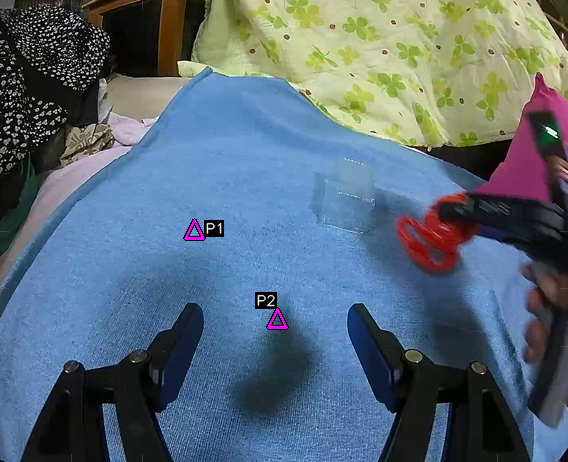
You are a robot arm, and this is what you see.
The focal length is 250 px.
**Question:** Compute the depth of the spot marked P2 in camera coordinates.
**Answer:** 17 centimetres

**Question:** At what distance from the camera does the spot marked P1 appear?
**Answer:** 22 centimetres

